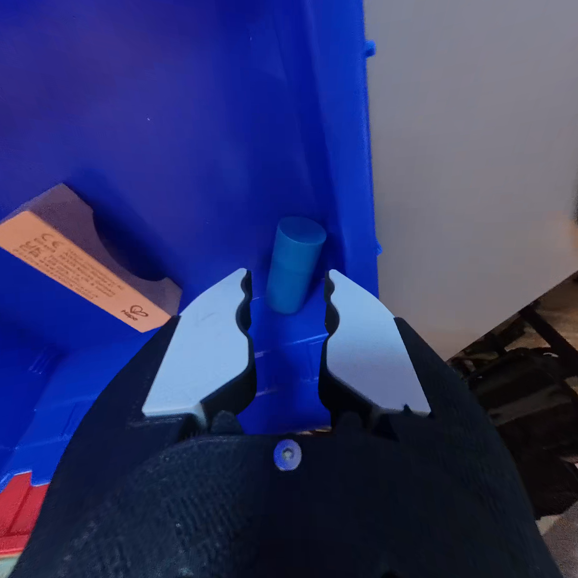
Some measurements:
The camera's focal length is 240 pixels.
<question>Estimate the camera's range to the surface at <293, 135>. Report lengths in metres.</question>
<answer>0.121 metres</answer>
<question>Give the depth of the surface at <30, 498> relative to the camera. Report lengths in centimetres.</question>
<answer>31.8 centimetres</answer>
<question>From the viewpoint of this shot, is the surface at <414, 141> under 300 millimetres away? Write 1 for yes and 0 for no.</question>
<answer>1</answer>
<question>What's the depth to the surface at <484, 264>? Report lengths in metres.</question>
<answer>0.207 metres</answer>
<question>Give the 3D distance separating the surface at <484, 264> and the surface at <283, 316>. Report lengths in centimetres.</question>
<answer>17.7 centimetres</answer>
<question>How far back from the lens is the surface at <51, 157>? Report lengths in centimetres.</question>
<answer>11.7 centimetres</answer>
